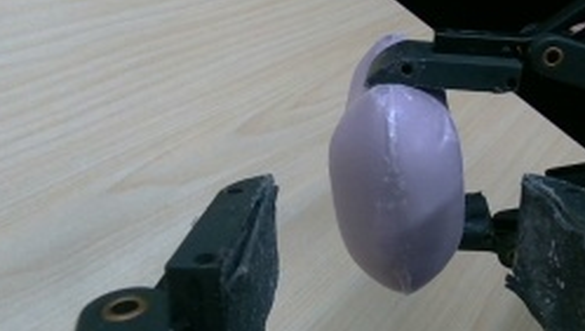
[request] What's the camera's distance to the surface at (55, 228)?
[reply] From where the picture was taken, the surface at (55, 228) is about 25.4 cm away.
[request] What's the camera's distance to the table at (38, 130)?
[reply] From where the picture was taken, the table at (38, 130) is about 28.9 cm away.
[request] What's the camera's distance to the surface at (261, 146)?
[reply] From where the picture was taken, the surface at (261, 146) is about 33.0 cm away.
